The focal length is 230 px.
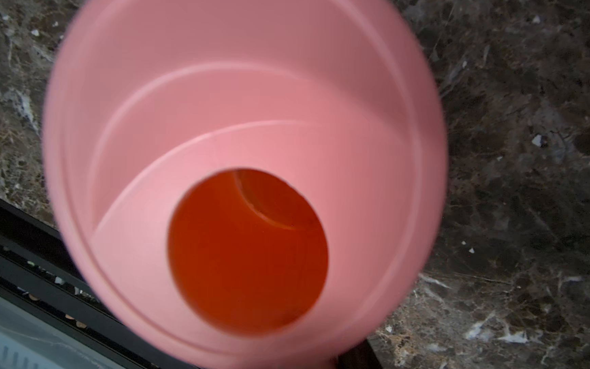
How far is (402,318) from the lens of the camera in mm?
172

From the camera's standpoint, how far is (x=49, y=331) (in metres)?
0.22

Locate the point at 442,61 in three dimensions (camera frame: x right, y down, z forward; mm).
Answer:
(96, -74, 147)

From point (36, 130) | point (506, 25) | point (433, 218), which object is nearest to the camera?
point (433, 218)

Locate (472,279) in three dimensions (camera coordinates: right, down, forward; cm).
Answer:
(13.1, 6.5, 16.1)

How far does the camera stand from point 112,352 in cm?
21.3

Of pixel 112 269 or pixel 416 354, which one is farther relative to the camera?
pixel 416 354

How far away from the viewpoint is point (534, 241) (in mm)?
152

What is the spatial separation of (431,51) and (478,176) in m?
0.08

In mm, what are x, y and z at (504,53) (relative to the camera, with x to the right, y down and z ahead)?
(133, -77, 141)

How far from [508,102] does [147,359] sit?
1.126 feet

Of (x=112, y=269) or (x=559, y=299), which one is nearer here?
(x=112, y=269)

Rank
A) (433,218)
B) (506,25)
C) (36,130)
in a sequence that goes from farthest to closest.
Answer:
(36,130) > (506,25) > (433,218)

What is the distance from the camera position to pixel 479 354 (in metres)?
0.17

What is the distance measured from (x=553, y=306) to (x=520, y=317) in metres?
0.02

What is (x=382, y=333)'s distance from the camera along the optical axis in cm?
17.5

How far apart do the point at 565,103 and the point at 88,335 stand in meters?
0.41

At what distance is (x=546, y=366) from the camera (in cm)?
16.0

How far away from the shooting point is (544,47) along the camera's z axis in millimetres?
138

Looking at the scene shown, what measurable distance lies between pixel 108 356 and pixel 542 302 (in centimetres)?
36.2

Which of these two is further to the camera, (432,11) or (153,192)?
(432,11)

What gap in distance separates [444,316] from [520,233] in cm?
7.7

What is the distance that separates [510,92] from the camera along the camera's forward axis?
5.63 inches
